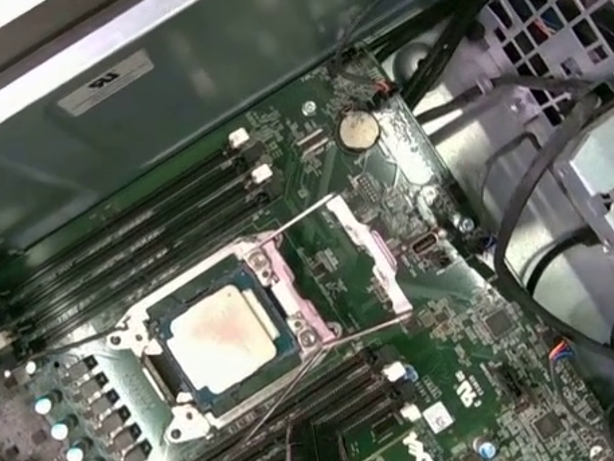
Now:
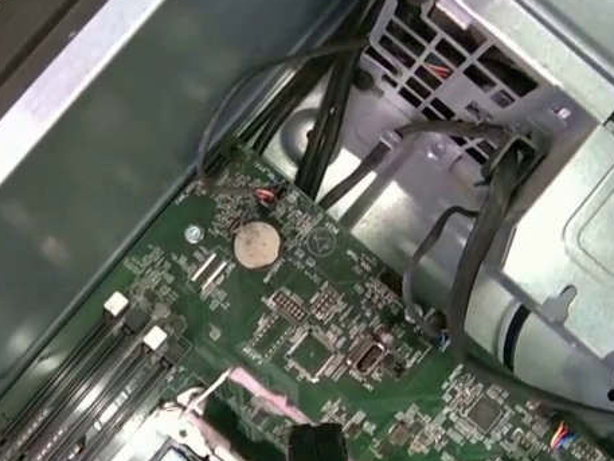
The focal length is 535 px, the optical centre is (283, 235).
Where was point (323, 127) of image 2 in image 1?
[433, 58]
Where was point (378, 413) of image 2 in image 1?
[414, 296]
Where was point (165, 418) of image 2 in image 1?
[244, 246]
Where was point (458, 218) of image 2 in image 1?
[520, 166]
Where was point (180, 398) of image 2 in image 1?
[260, 235]
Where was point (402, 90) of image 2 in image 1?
[508, 45]
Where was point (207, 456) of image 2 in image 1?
[269, 286]
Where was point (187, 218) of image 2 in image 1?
[307, 94]
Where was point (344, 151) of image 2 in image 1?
[442, 86]
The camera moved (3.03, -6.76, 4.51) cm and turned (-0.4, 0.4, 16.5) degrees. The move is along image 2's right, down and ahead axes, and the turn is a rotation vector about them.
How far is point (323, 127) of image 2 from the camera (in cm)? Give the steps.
In image 1: (433, 58)
Lens distortion: small
Corrected for the turn = (433, 58) rotated by (0.4, -0.4, -16.5) degrees = (372, 19)
Parallax in y = 19 - 127 = -108 px
Pixels from centre = 19 - 235 = -216 px
Depth = (focal length * move down - pixels from centre * move ahead) / parallax = (535 * (-6.76) - (-216) * 4.51) / (-108) = (-3616.6 - (-974.16)) / (-108) = -2642.44 / (-108) = 24.5 cm
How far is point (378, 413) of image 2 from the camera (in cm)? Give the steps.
In image 1: (414, 296)
Lens distortion: small
Corrected for the turn = (414, 296) rotated by (0.4, -0.4, -16.5) degrees = (421, 253)
Parallax in y = 253 - 413 = -160 px
Pixels from centre = 253 - 235 = 18 px
Depth = (focal length * move down - pixels from centre * move ahead) / parallax = (535 * (-6.76) - 18 * 4.51) / (-160) = (-3616.6 - 81.18) / (-160) = -3697.78 / (-160) = 23.1 cm
